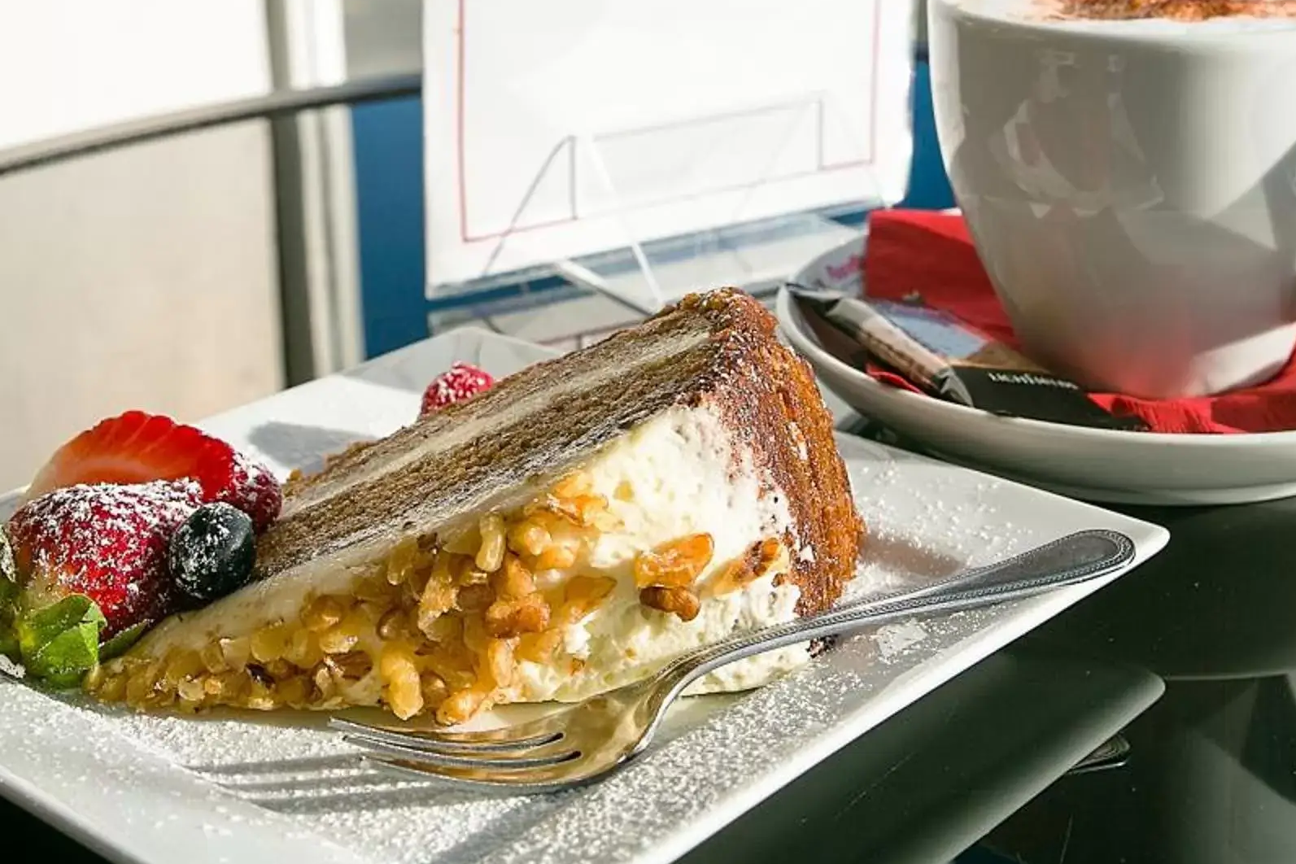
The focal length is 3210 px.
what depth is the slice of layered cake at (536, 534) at Around 588 millimeters.
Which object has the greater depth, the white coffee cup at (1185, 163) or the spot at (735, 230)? The spot at (735, 230).
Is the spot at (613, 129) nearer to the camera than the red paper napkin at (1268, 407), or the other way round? The red paper napkin at (1268, 407).
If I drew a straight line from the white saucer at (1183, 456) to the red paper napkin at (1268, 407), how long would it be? Around 50 millimeters.
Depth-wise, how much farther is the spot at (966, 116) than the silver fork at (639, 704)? Around 149 millimeters.
